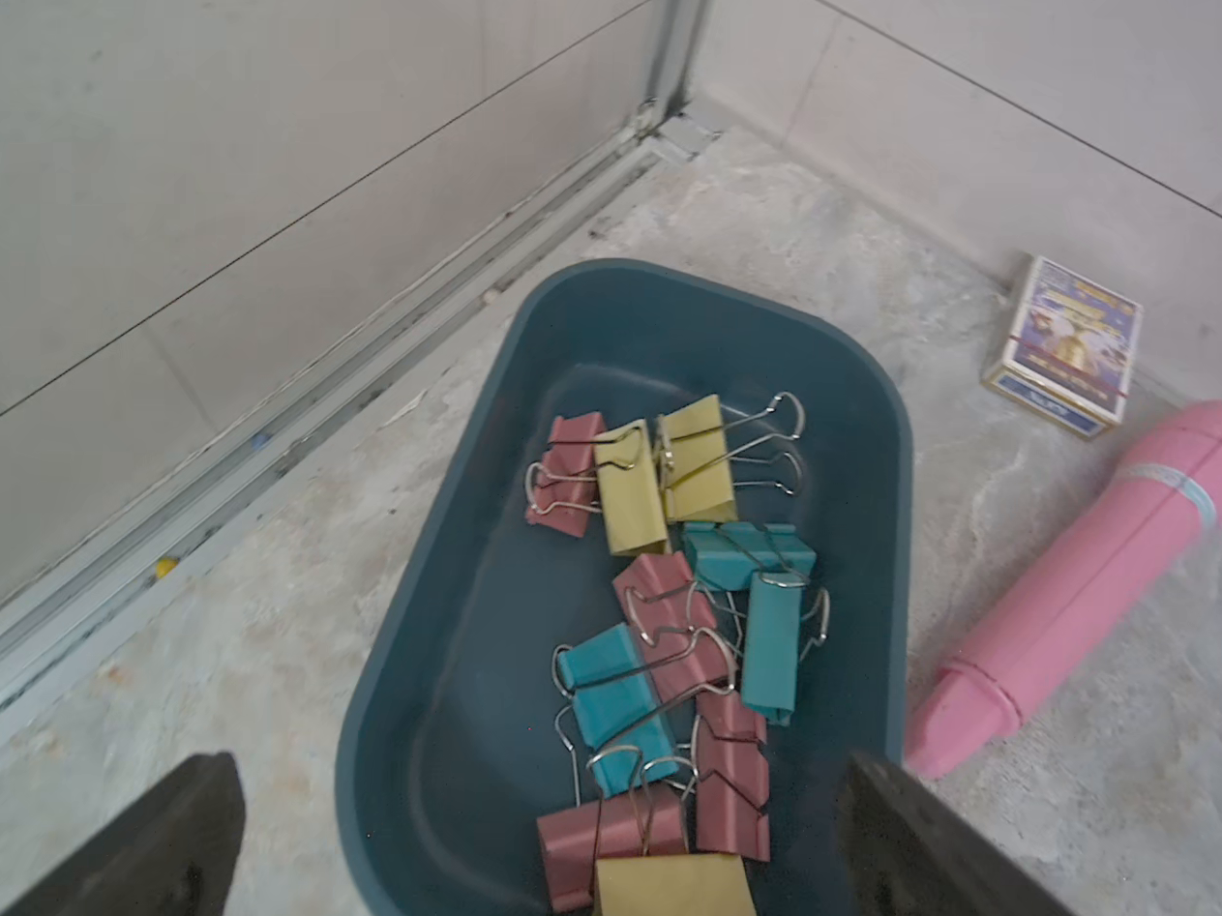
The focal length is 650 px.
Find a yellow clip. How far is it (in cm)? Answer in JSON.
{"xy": [679, 896], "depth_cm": 20.2}
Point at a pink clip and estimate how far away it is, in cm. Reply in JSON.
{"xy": [596, 831], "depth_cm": 21.5}
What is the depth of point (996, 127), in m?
0.365
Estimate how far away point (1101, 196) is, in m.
0.348
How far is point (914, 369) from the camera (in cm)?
33.7
